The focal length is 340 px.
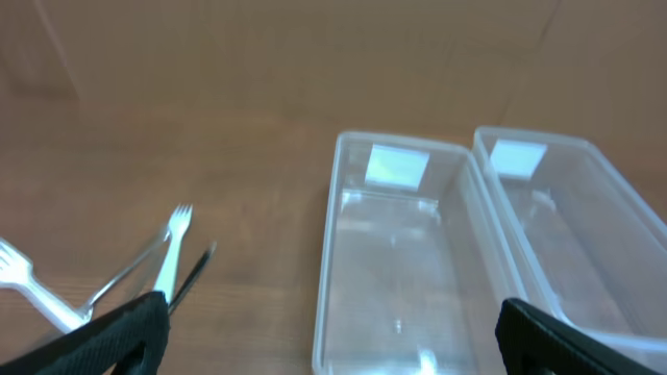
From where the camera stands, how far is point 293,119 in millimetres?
649

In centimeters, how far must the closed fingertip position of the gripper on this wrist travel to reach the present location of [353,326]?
29.8

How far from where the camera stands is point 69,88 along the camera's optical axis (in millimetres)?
610

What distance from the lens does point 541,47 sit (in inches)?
22.57

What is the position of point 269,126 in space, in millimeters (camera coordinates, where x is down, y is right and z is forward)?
(-114, -120, 624)

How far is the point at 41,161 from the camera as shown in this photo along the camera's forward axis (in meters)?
0.496

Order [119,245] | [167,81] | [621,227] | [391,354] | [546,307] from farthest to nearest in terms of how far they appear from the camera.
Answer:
1. [167,81]
2. [621,227]
3. [119,245]
4. [391,354]
5. [546,307]

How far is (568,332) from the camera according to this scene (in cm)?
7.1

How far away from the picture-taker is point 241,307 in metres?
0.370

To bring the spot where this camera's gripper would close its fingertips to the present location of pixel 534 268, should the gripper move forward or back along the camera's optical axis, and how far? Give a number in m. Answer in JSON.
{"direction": "forward", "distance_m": 0.236}

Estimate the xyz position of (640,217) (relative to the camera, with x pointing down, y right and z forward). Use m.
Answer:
(0.036, 0.382, 0.418)

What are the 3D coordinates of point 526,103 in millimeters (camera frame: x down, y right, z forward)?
(-164, 372, 651)

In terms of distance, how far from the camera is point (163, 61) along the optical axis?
580 mm

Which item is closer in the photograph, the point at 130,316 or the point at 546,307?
the point at 130,316

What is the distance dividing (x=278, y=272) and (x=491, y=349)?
0.829ft

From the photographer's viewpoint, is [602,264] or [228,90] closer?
[602,264]

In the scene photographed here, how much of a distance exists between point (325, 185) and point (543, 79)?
453mm

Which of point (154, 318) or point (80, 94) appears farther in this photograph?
point (80, 94)

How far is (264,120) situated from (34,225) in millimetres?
369

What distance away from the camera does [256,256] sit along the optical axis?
41.9 centimetres

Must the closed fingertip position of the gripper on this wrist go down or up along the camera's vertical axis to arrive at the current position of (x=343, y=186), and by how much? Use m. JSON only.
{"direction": "up", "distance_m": 0.036}

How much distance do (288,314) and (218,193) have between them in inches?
8.36

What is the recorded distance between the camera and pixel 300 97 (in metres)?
0.632

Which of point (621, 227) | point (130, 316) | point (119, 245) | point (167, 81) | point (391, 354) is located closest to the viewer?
point (130, 316)

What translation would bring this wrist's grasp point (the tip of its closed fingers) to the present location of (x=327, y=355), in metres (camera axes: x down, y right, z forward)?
(0.137, -0.006, 0.248)

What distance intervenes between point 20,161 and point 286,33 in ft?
1.450

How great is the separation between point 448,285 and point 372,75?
38.0 cm
